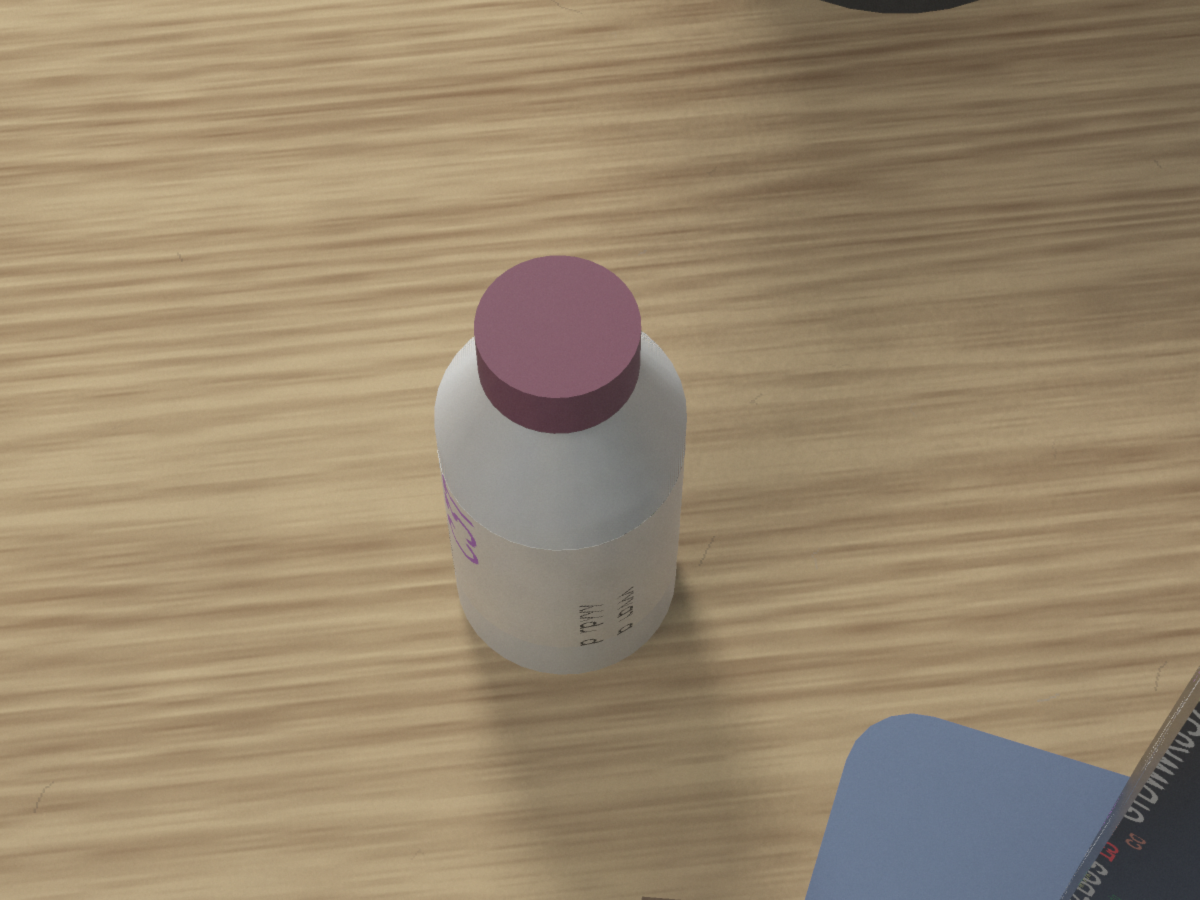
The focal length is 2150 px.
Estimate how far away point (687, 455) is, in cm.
49.0
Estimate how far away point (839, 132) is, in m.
0.534
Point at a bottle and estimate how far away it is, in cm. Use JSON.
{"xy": [562, 468], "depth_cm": 39.5}
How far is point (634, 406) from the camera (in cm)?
39.6
